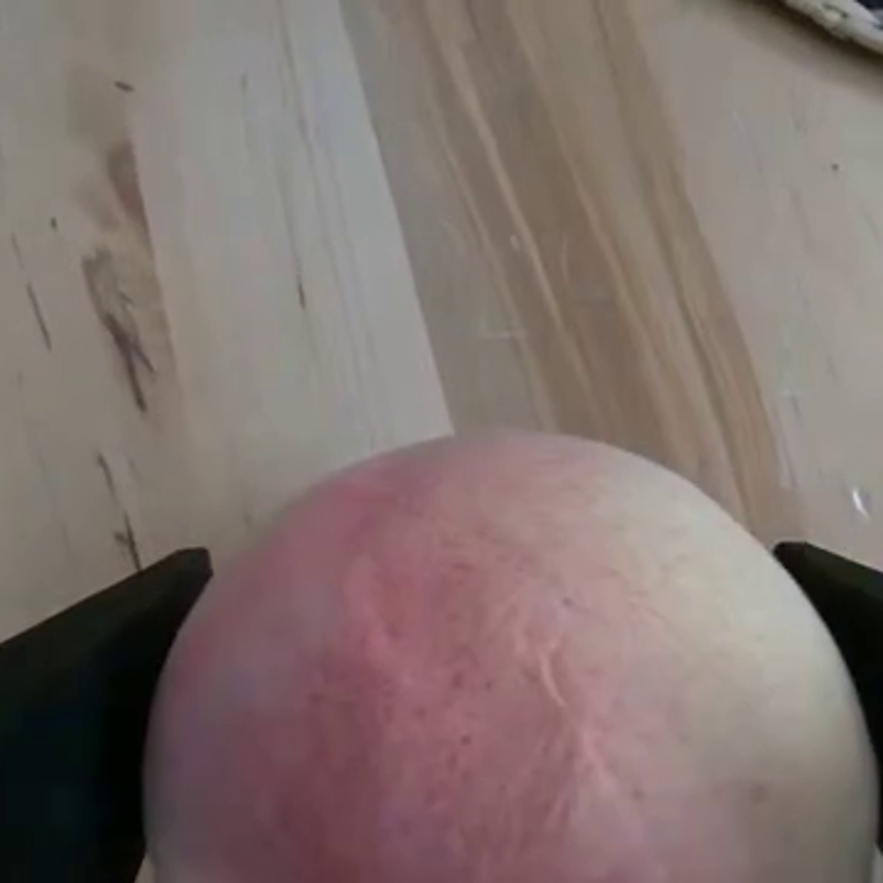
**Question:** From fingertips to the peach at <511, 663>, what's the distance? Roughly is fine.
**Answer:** 4 centimeters

